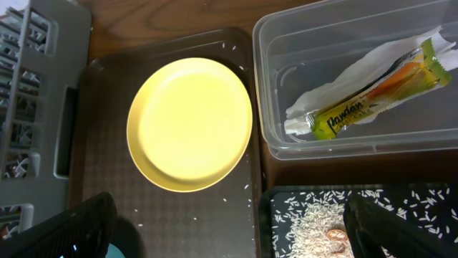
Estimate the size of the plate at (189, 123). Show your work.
True span: about 18.7 cm
Opposite edges: (189, 58), (189, 191)
Span in pixels = 191 - 58 = 133 px
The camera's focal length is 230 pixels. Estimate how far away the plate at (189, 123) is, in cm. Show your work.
Distance from the camera = focal length * true span / span in pixels = 230 * 18.7 / 133 = 32.3 cm
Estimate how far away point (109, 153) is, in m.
0.36
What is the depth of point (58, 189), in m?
0.35
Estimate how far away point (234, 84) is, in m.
0.31
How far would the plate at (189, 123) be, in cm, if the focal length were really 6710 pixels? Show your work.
Distance from the camera = focal length * true span / span in pixels = 6710 * 18.7 / 133 = 943.4 cm
